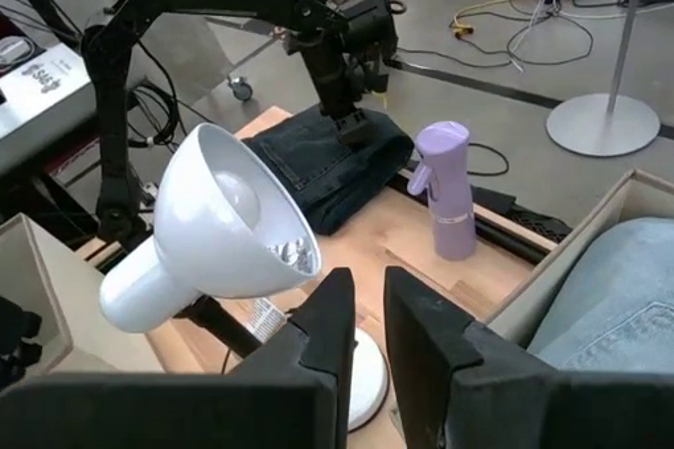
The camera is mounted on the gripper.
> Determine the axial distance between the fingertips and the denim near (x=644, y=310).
0.150m or so.
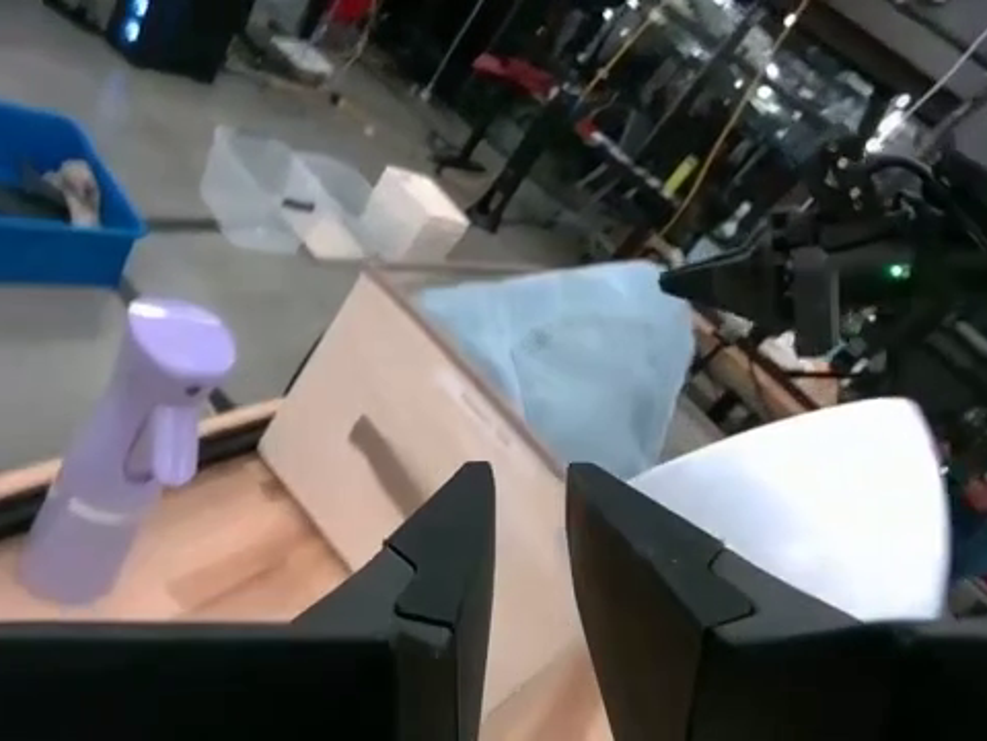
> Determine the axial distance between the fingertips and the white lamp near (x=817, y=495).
0.069m or so.
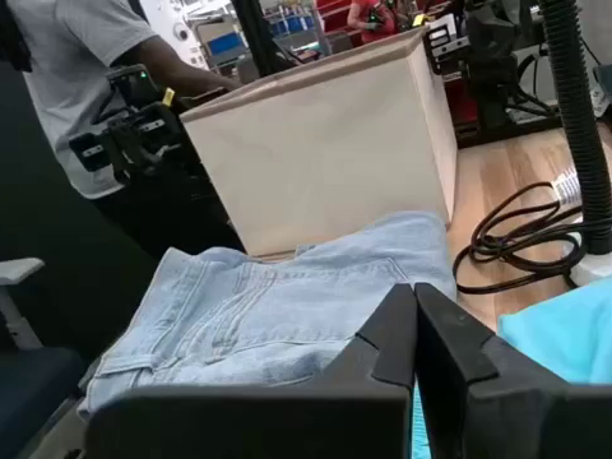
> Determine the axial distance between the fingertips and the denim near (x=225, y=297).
0.289m or so.
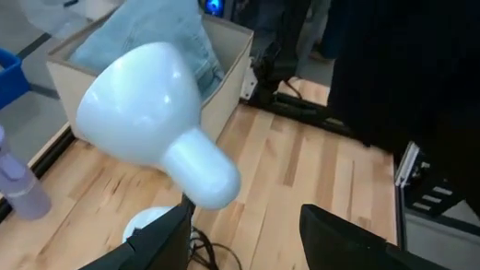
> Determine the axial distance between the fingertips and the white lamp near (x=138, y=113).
0.161m or so.
